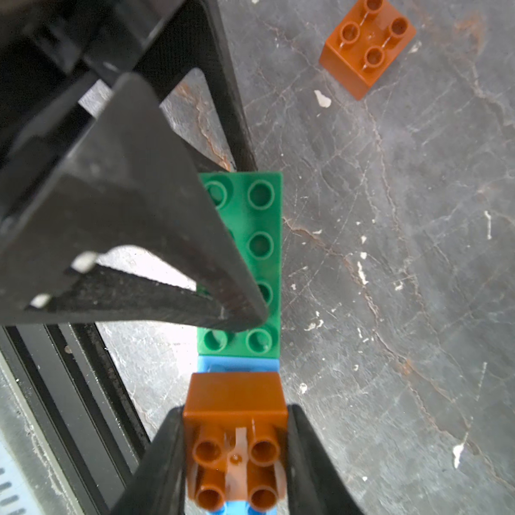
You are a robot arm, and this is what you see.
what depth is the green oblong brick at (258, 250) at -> Roughly 10.3 centimeters from the viewpoint.
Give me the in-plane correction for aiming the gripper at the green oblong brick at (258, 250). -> Move 0.8 centimeters to the right and 4.3 centimeters up.
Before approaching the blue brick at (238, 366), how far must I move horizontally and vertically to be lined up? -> Move 0.1 centimeters to the right and 0.6 centimeters up to align with the blue brick at (238, 366).
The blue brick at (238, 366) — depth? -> Roughly 10.8 centimeters from the viewpoint.
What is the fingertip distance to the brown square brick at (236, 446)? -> 0.8 centimeters from the fingertips.
